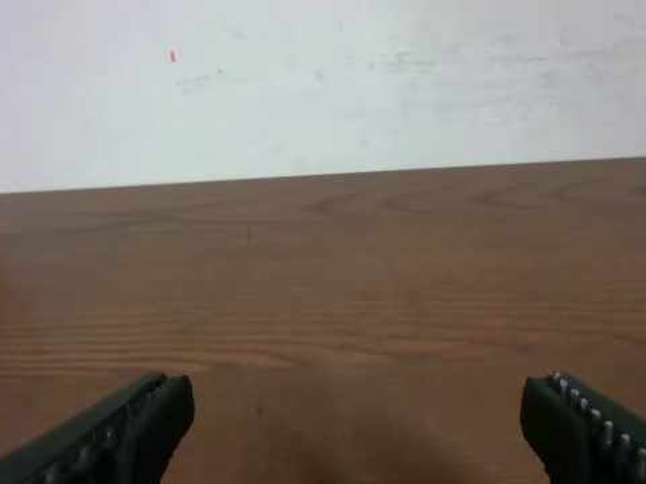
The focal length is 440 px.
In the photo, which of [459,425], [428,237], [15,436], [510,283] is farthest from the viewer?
[428,237]

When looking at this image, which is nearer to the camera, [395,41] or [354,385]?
[354,385]

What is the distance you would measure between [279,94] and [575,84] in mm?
373

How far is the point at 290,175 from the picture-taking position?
0.609m

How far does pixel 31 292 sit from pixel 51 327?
7.0 centimetres

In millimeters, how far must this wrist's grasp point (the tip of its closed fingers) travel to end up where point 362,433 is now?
194

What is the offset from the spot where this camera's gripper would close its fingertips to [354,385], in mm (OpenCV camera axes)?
(15, 65, 205)

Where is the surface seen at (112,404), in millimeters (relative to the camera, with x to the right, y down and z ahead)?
(-37, 29, 80)

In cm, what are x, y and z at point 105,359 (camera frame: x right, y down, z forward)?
(-16.6, 9.1, 34.8)

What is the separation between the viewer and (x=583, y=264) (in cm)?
38.7

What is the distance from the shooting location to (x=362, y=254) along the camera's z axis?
0.436 meters

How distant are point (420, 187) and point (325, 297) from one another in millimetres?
241

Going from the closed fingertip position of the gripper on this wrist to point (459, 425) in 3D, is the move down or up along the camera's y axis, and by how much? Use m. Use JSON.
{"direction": "down", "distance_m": 0.080}

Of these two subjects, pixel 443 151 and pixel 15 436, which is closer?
pixel 15 436

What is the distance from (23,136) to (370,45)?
0.467m

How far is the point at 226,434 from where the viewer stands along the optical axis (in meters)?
0.280

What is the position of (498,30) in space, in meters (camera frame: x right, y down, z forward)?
(0.207, -0.250, 0.497)

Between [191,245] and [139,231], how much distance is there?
0.268 ft

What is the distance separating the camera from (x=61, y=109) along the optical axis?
579mm

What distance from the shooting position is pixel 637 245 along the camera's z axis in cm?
40.3

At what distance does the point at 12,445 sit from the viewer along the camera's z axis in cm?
29.1

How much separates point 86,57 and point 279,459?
1.694 feet

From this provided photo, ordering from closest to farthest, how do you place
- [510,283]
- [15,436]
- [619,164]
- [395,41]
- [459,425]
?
1. [459,425]
2. [15,436]
3. [510,283]
4. [395,41]
5. [619,164]

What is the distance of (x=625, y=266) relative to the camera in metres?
0.377

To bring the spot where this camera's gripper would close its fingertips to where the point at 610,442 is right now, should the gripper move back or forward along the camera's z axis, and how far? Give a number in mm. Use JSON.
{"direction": "back", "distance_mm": 26}

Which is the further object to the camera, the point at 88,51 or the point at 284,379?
the point at 88,51

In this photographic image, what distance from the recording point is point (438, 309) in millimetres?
356
